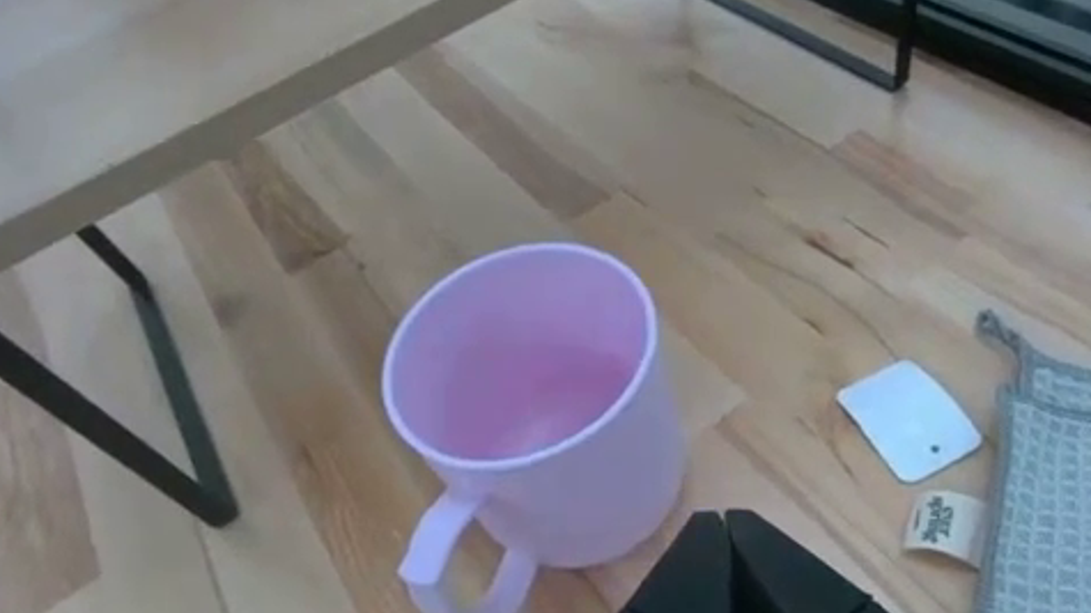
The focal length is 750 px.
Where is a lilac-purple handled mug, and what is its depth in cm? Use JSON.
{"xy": [527, 386], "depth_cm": 28.5}
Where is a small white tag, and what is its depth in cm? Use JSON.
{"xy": [945, 522], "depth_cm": 25.8}
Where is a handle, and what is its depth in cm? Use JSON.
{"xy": [449, 513], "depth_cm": 21.0}
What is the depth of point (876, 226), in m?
0.352
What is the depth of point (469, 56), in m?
0.510
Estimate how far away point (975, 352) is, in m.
0.303
